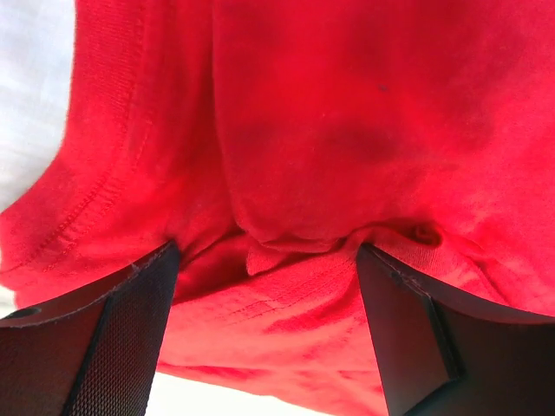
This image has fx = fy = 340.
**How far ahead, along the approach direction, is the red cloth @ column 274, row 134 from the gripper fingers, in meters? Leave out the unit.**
0.013

